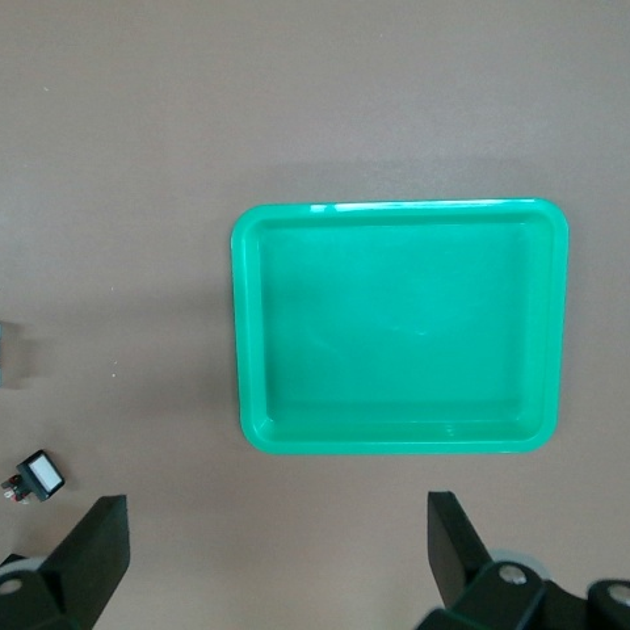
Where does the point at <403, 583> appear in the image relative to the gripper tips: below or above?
below
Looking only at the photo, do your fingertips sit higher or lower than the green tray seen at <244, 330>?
lower
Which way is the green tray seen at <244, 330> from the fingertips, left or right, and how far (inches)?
2.2 in left
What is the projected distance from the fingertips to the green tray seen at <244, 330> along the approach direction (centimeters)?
36.7 cm
